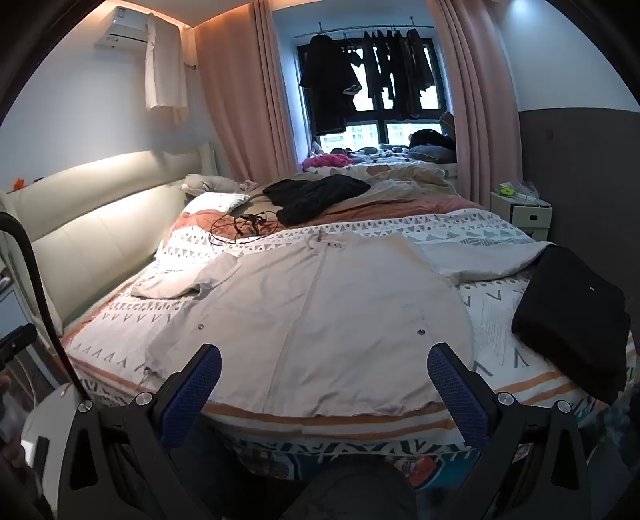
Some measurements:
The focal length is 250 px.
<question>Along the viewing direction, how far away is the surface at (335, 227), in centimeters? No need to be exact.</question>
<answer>103 centimeters</answer>
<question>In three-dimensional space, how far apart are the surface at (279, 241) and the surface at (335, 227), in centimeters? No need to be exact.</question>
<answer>24 centimeters</answer>
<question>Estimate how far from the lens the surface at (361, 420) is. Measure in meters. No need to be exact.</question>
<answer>0.28 meters</answer>
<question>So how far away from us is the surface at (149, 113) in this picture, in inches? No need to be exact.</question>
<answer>44 inches</answer>
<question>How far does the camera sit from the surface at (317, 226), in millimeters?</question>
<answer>1048 millimeters</answer>
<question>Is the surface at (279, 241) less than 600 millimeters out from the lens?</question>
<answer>no</answer>
